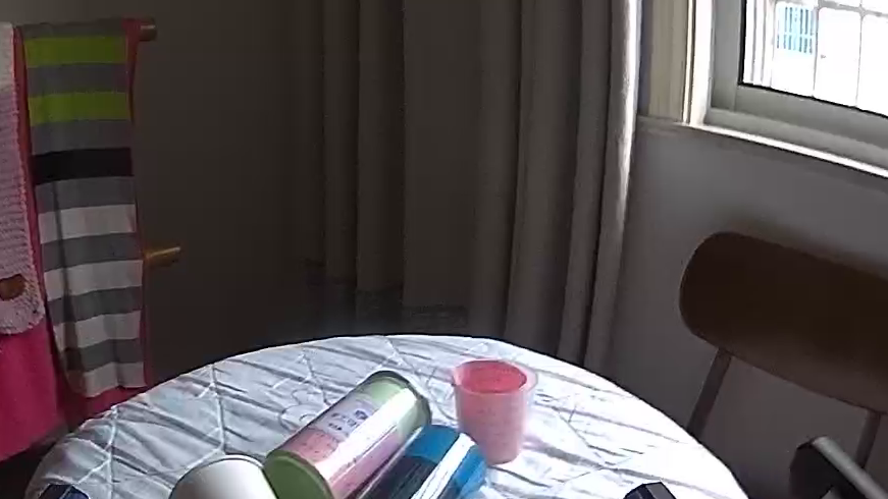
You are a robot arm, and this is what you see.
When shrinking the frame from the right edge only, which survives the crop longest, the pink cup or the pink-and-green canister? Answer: the pink-and-green canister
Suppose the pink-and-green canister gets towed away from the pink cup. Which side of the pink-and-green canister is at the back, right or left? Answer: right
